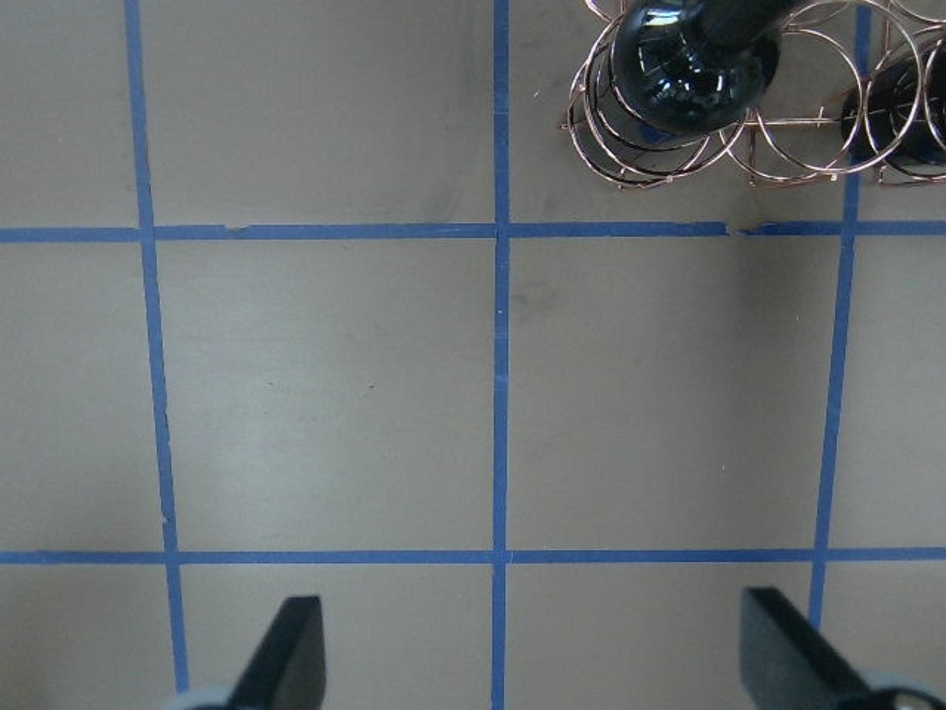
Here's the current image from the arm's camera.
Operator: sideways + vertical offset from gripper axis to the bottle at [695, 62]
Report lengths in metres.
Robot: right: 0.077 m, then up: 0.166 m
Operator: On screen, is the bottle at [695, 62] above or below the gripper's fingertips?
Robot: above
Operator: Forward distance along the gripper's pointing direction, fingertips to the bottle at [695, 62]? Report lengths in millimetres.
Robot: 133 mm
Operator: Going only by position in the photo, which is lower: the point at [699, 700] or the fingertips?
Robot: the point at [699, 700]
